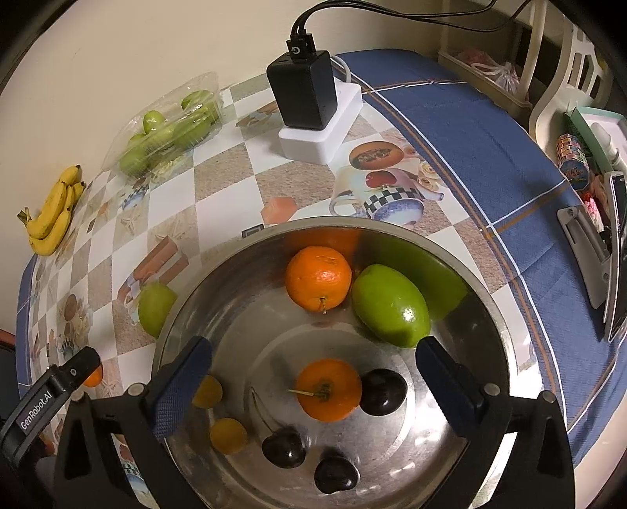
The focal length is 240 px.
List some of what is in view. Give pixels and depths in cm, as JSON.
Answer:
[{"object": "cherries", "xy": [284, 446], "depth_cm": 11.4}, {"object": "steel bowl", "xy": [506, 333], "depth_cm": 10.1}]

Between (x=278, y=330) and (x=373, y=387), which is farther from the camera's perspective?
(x=278, y=330)

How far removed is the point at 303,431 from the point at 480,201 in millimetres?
227

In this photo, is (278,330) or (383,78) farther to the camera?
(383,78)

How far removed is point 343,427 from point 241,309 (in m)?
0.106

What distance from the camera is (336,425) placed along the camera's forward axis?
130mm

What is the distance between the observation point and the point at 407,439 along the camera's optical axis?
11.8 centimetres

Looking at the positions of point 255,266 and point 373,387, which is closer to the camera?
point 373,387

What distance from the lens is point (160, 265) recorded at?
0.640 feet

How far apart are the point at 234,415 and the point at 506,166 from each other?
13.16 inches

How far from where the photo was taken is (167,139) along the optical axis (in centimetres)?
21.7

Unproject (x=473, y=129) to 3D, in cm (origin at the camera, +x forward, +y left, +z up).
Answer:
(19.6, -18.5, 16.2)

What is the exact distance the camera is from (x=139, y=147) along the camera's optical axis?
0.204 metres

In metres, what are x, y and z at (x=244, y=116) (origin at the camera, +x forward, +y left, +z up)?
(0.255, 0.088, 0.197)

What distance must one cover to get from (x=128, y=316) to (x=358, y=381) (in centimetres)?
21.7

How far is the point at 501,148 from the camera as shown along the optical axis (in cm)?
18.1

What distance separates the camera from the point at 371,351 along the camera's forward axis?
0.143 metres

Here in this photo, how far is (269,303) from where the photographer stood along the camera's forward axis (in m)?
0.163
